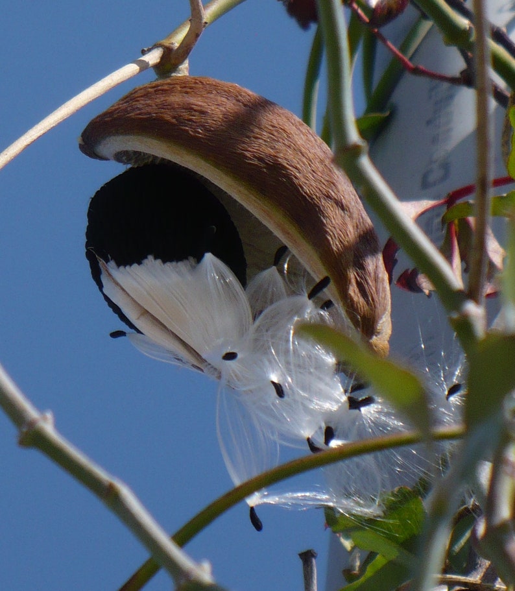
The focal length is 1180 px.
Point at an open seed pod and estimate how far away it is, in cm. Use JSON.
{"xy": [256, 182], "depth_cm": 31.2}
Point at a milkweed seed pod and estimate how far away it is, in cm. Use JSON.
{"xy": [235, 258], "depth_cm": 34.7}
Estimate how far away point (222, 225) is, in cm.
34.4
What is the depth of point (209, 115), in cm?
32.0
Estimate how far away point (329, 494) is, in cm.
33.0
